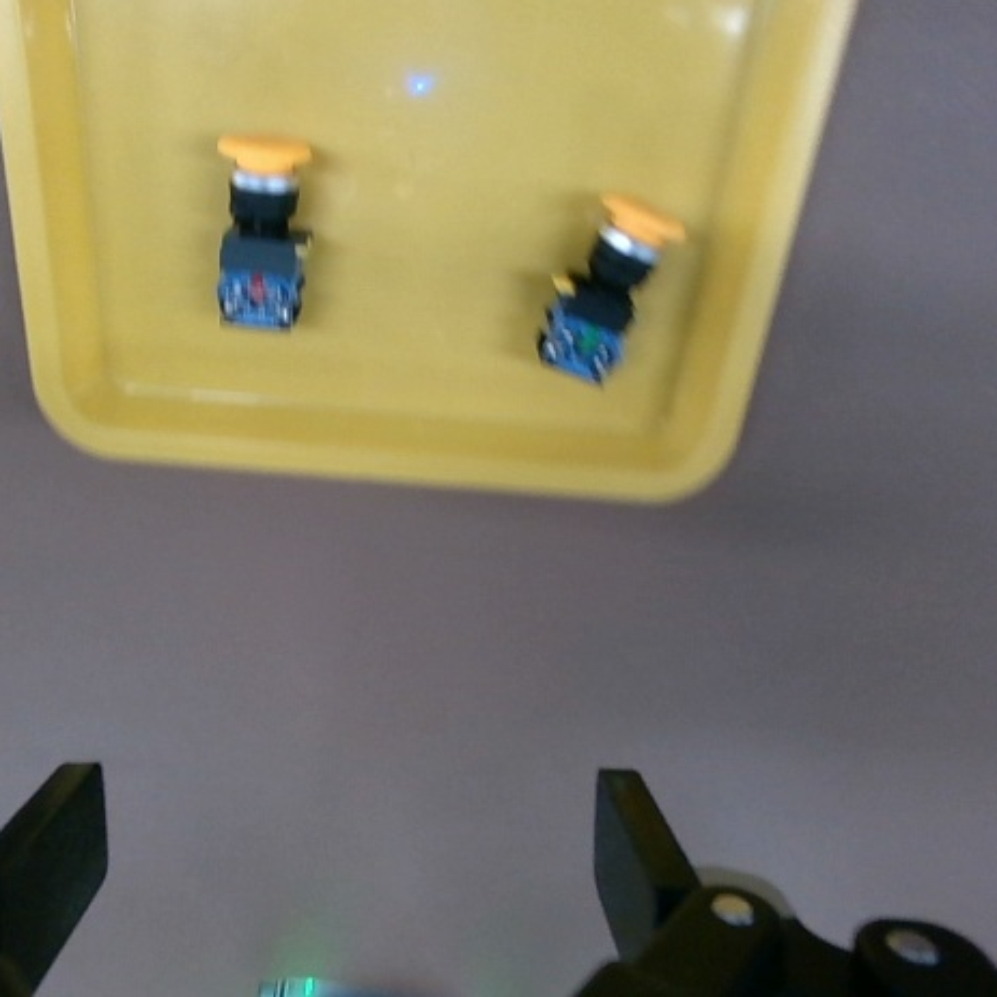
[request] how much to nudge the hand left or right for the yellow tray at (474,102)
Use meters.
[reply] 0.039 meters right to line up with the yellow tray at (474,102).
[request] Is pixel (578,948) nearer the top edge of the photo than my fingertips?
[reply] No.
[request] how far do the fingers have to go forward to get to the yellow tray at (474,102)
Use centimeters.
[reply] 21.9 centimeters in the pointing direction.
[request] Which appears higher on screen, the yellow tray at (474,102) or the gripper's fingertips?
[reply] In the image, the yellow tray at (474,102) appears higher than the gripper's fingertips.
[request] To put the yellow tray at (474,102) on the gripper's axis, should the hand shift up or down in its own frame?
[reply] In the tool frame, pointing straight at the yellow tray at (474,102) requires the gripper to move up.
